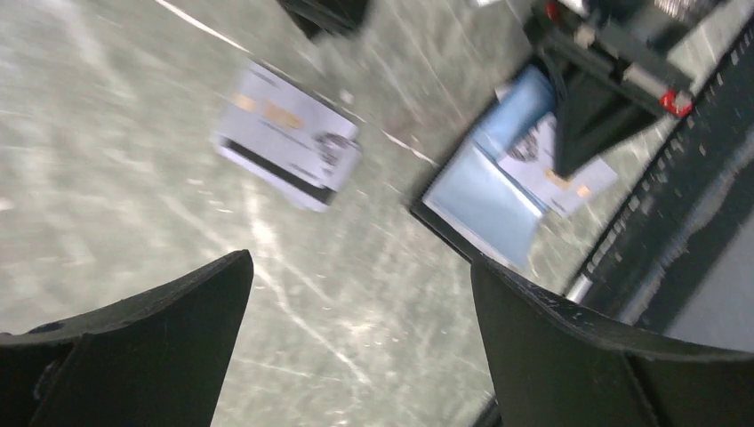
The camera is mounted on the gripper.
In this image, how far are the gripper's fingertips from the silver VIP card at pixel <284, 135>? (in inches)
6.3 in.

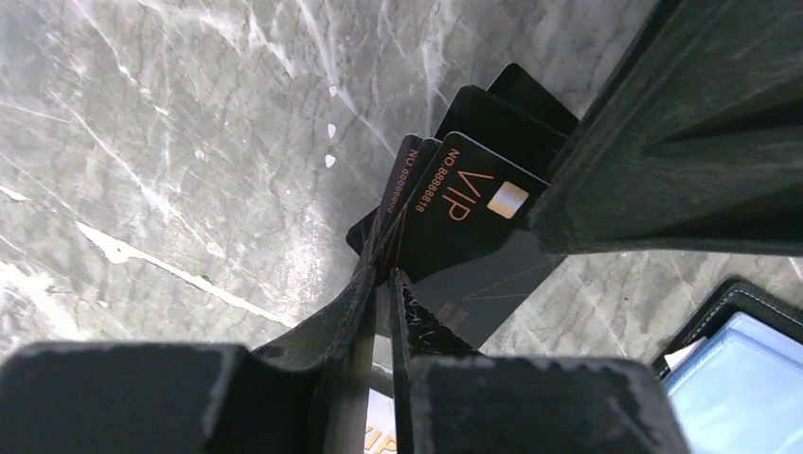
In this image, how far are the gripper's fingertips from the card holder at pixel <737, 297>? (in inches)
5.8 in.

